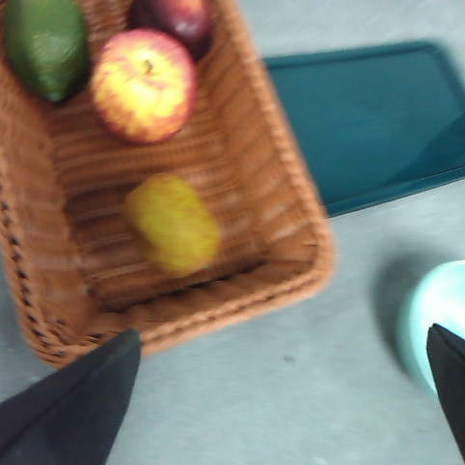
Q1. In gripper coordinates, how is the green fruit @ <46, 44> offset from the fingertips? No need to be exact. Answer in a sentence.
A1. Move the gripper 6 inches left, 3 inches up and 8 inches forward.

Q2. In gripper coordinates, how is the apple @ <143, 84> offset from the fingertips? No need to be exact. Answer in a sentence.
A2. Move the gripper 4 inches left, 2 inches up and 8 inches forward.

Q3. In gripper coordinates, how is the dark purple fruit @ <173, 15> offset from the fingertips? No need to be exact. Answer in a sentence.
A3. Move the gripper 3 inches left, 4 inches up and 10 inches forward.

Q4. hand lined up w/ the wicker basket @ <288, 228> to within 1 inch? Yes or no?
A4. no

